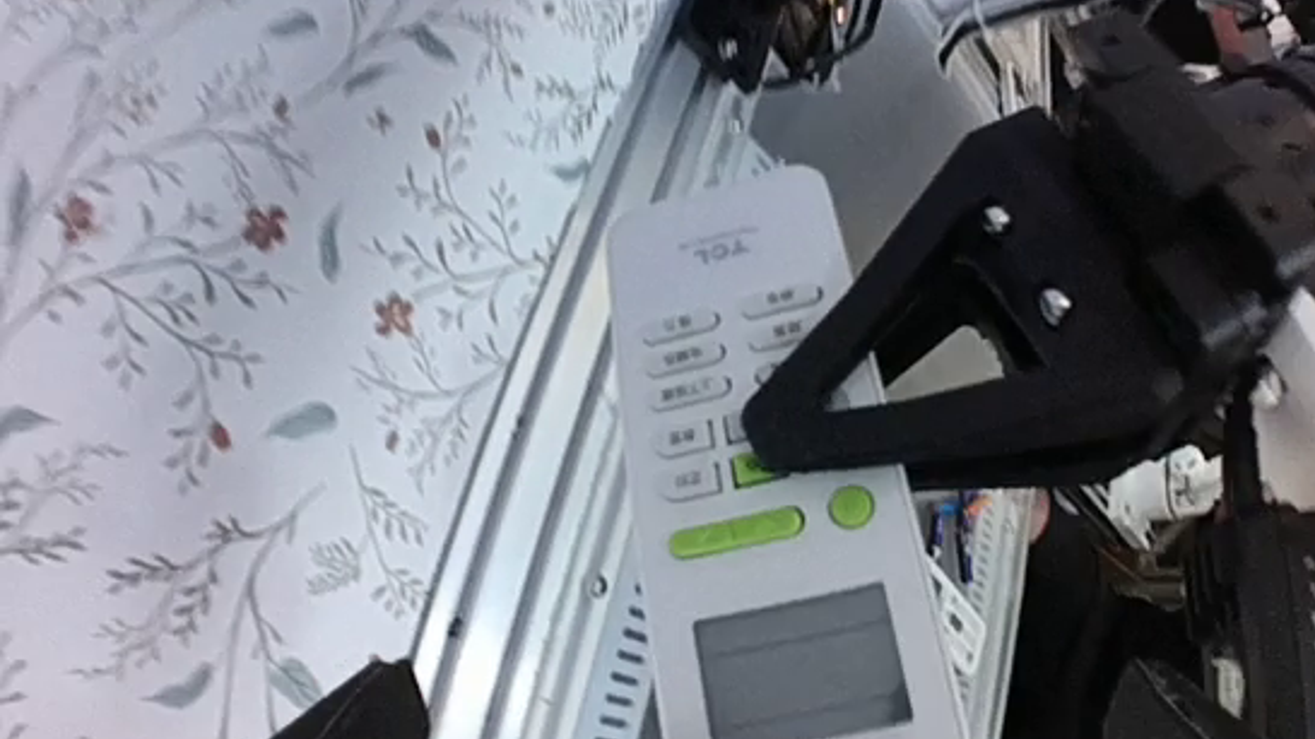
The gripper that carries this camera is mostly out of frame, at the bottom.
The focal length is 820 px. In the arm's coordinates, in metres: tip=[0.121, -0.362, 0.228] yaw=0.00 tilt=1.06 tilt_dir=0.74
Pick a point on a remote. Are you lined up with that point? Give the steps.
Remote: pixel (771, 530)
Where the gripper would land if lowered vertically: (222, 534)
Error right in the image ≈ 0.048 m
Error up in the image ≈ 0.020 m
Image right, in the arm's axes = (cos(yaw), sin(yaw)) = (cos(0.00), sin(0.00)) = (1.000, 0.000)
Image up, in the arm's axes = (-sin(yaw), cos(yaw)) = (0.000, 1.000)
Move = error right × image right + error up × image up = 0.048 × (1.000, 0.000) + 0.020 × (0.000, 1.000) = (0.048, 0.020) m
Target = tip + move = (0.121, -0.362) + (0.048, 0.020) = (0.169, -0.342) m
Length of the move = √(0.048² + 0.020²) = 0.052 m
Lined up (within 0.02 m)? 0.052 ≥ 0.02, so no
